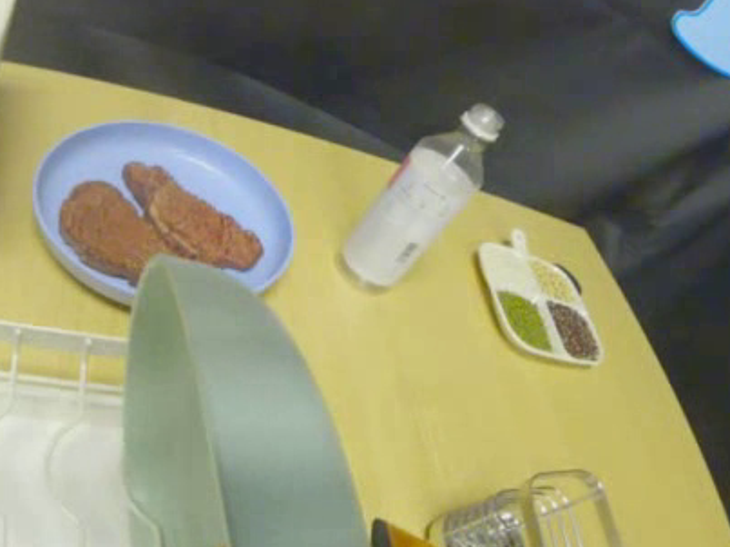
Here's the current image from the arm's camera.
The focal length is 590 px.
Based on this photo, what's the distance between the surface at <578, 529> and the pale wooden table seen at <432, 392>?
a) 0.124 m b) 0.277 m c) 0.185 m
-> c)
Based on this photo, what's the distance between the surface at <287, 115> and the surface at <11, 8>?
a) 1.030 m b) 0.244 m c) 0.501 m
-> c)
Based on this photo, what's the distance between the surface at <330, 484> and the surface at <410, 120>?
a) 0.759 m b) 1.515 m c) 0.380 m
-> a)
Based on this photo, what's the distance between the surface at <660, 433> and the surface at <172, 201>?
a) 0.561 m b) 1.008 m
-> a)
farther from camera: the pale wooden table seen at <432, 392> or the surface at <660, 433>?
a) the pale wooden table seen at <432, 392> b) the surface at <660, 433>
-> b)
